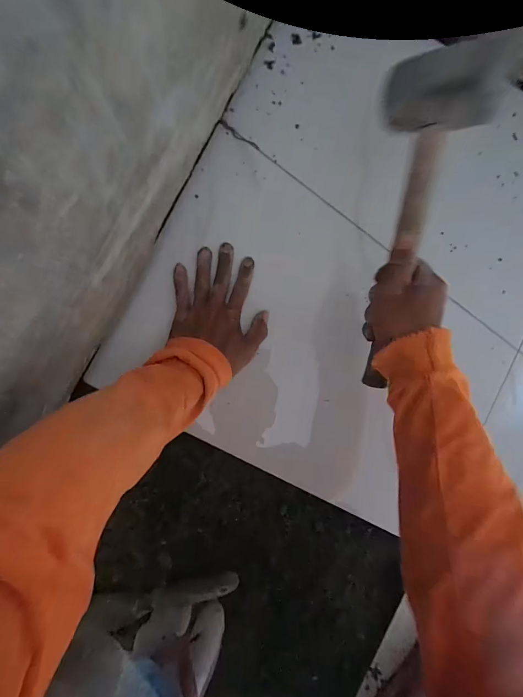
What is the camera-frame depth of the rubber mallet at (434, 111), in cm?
32.1
